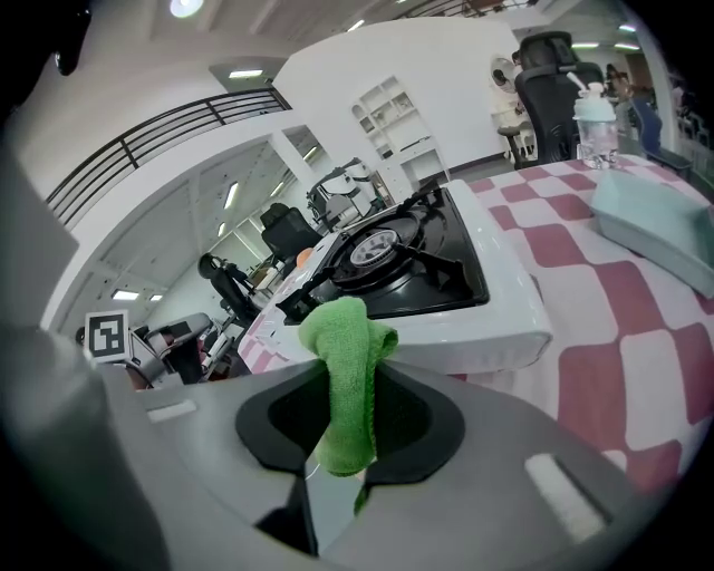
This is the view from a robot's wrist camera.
Query: Now determine: point [318, 161] or the cloth at pixel [349, 375], which is farther from the camera?
Result: point [318, 161]
Query: Find the distance between the cloth at pixel [349, 375] and point [215, 308]. Give it in meters. Leave out the unit.
Result: 6.74
Query: Distance of point [309, 235] from camera < 3 metres? True or false?
Result: True
Query: Estimate the camera's range to point [341, 156]. Give it in meters. Leave out the unit.
Result: 2.97
